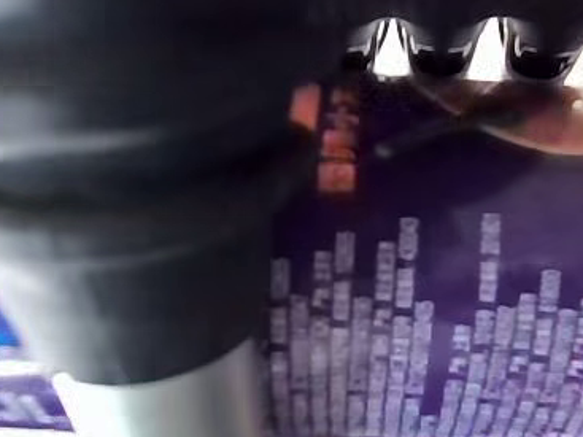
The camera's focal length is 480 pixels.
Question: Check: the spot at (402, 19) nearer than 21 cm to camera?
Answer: yes

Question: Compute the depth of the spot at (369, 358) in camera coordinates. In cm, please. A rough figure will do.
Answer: 7 cm

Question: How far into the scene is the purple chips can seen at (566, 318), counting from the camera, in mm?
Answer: 73 mm

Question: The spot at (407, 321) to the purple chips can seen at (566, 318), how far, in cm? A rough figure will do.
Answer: 3 cm

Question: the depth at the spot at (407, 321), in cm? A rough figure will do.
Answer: 7 cm

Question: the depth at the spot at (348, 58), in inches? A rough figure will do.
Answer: 4 in

